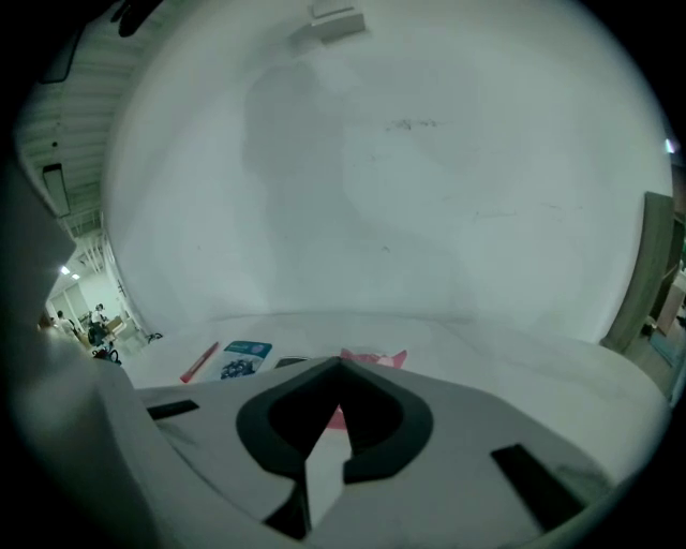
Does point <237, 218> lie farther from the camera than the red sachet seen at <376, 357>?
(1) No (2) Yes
2
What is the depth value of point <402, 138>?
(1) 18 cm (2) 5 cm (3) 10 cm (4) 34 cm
1
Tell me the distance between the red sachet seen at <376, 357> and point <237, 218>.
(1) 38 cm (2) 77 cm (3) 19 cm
1
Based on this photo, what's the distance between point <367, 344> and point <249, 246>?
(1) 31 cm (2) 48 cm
1
